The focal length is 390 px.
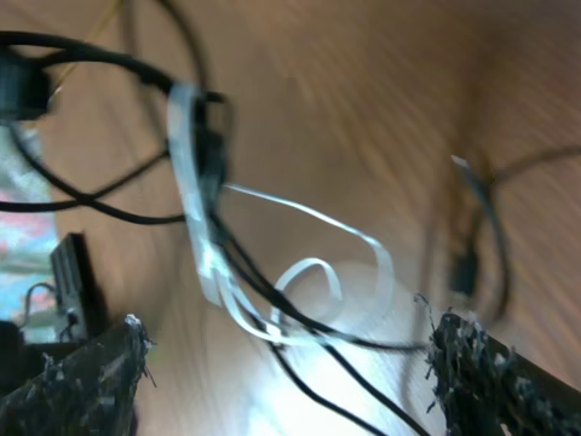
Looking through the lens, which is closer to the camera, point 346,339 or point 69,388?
point 69,388

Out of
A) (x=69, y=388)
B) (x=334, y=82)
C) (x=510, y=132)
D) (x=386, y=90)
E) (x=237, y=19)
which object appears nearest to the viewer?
(x=69, y=388)

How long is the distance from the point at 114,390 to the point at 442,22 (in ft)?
1.227

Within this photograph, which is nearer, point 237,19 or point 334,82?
point 334,82

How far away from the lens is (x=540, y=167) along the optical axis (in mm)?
280

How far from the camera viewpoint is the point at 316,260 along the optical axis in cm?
36.1

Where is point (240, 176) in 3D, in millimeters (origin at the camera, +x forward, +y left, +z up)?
(436, 56, 46)

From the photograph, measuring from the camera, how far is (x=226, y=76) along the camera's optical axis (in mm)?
487

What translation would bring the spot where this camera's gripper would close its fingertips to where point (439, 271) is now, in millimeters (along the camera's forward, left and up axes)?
(206, -117, -6)

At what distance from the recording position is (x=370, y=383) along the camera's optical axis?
31.1 centimetres

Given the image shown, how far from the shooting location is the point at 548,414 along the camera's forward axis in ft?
0.194

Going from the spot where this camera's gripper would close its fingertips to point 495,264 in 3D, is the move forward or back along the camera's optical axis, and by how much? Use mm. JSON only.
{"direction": "forward", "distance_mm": 187}

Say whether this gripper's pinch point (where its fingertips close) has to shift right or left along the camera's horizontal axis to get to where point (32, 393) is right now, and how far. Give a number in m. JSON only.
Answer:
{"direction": "left", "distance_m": 0.037}

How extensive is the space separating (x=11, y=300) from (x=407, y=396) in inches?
51.53

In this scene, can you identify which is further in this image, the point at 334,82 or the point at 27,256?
the point at 27,256

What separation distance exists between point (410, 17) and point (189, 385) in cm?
42.5

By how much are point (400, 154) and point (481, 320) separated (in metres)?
0.145

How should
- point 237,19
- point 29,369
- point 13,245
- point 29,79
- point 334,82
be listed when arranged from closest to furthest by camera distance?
1. point 29,79
2. point 334,82
3. point 29,369
4. point 237,19
5. point 13,245

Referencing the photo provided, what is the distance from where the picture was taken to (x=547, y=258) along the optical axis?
266mm

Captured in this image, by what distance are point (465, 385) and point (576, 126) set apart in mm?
266

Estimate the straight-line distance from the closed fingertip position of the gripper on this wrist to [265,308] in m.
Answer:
0.290

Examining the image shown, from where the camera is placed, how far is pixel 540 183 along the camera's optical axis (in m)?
0.278

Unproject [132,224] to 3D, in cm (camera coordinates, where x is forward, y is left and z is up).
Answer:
(52.8, 21.6, -0.9)

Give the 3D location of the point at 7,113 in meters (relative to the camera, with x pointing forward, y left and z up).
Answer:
(0.122, 0.091, 0.034)

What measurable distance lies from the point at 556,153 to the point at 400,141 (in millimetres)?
113

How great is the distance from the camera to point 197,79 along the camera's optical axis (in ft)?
1.696

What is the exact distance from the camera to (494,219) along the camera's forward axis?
0.288m
